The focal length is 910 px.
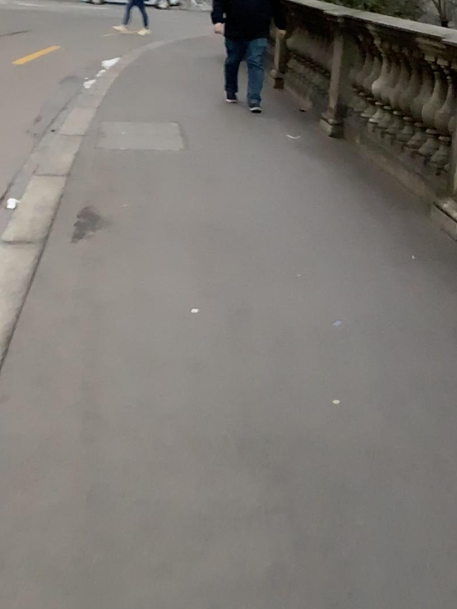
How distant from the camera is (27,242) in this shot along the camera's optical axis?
4.76 meters

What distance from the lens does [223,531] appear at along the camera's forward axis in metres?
2.46

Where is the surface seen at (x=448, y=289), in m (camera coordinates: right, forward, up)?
(1.00, 4.23, 0.07)

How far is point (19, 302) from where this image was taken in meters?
3.95

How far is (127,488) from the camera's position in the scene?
2631 millimetres

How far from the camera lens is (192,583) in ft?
7.42

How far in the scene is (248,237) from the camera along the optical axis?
488 cm

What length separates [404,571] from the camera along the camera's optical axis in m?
2.34

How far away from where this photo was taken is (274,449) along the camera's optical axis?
2856mm

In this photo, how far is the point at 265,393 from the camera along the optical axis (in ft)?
10.5

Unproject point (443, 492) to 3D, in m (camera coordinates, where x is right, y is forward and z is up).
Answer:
(0.61, 2.66, -0.53)

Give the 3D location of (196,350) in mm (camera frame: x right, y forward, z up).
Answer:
(-122, 3514, -172)
